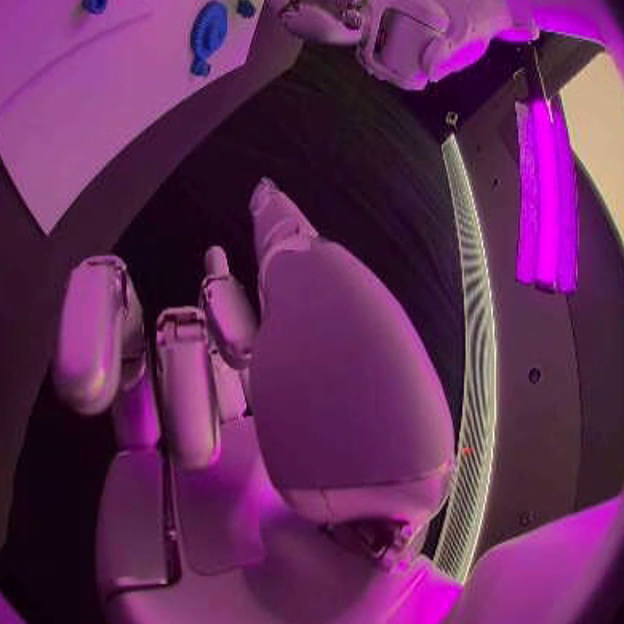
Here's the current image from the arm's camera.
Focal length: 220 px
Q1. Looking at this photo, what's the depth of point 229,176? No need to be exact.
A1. ~72 cm

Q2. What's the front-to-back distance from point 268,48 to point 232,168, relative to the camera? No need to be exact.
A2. ~41 cm

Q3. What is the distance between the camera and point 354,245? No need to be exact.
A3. ~95 cm

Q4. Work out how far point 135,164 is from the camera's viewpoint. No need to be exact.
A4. ~18 cm

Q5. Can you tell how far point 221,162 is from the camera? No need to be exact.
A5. ~71 cm

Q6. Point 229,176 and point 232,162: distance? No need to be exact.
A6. ~7 cm

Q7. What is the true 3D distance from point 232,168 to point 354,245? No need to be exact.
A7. ~59 cm

